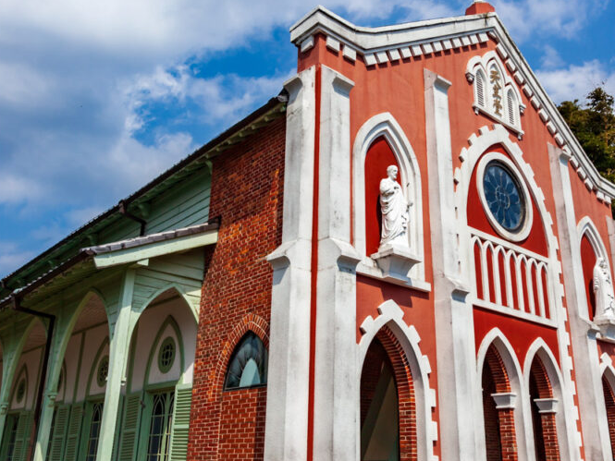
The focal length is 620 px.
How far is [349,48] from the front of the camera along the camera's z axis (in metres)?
10.3

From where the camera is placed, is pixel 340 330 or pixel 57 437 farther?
pixel 57 437

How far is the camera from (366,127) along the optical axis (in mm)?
10134

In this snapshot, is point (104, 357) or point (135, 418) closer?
point (135, 418)

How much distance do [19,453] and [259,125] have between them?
43.8 ft

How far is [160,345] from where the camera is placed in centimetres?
1273

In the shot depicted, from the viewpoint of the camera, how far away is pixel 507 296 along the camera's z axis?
1196 centimetres

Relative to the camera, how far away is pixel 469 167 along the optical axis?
1204 centimetres

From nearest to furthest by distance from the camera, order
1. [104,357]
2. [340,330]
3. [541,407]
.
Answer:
1. [340,330]
2. [541,407]
3. [104,357]

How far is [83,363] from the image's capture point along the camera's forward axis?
1596cm

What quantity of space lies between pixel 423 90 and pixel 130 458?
919 centimetres

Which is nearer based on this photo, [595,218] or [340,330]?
[340,330]

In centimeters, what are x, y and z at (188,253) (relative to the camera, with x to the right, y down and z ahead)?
(-213, 41, 1121)

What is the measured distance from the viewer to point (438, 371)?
9.69 meters

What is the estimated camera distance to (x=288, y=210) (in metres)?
9.16

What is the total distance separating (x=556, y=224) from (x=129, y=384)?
10.3 metres

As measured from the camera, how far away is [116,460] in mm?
12747

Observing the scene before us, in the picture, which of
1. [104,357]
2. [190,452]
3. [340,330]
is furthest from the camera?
[104,357]

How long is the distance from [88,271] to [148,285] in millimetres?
1039

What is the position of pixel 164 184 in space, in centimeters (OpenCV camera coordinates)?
(-300, -97, 1315)

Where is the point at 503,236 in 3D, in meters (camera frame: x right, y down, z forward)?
(4.04, 0.13, 12.48)

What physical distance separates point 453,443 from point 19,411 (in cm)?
1445

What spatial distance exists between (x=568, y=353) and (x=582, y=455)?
6.79ft
